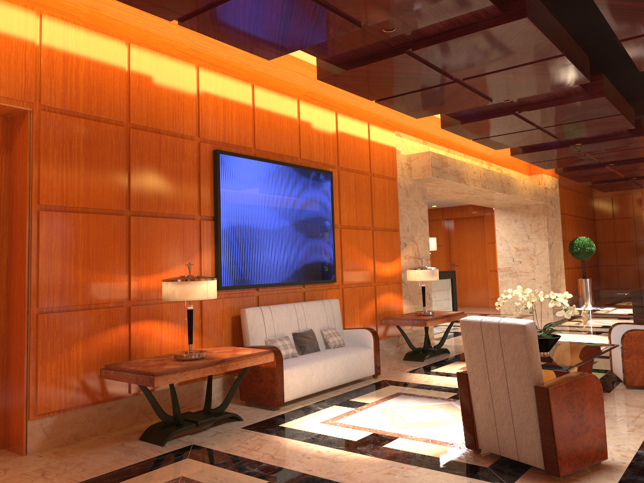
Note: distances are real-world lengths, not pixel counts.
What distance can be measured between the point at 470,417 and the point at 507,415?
32 cm

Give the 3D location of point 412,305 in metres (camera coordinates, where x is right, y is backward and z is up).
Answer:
(1.46, -8.94, -1.38)

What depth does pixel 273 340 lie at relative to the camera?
5.74 meters

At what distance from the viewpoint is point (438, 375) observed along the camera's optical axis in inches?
263

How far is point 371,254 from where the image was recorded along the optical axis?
8.01 metres

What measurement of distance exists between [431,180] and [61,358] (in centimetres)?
657

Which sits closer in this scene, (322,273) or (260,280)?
(260,280)

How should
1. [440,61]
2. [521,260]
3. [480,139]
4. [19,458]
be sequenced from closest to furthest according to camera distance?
[19,458], [440,61], [480,139], [521,260]

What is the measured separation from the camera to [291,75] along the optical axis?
22.8 feet

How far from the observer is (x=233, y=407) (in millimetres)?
5436

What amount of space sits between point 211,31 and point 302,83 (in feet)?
8.68

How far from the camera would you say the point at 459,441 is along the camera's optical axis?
4159 mm

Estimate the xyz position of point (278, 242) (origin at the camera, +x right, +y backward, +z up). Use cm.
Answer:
(-50, -641, -27)

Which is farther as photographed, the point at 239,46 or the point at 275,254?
the point at 275,254

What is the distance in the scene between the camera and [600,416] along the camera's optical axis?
3.57m

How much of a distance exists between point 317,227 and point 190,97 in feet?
7.55

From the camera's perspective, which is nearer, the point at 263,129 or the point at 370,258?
the point at 263,129

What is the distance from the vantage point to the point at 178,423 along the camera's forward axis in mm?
4457

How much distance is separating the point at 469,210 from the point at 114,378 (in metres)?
13.6

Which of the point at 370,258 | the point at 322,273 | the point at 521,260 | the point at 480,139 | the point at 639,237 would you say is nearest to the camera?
the point at 322,273

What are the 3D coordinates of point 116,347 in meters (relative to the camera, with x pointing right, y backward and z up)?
(-1.76, -4.76, -1.10)

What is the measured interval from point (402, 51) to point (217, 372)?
3.29m

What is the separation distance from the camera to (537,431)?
11.2 feet
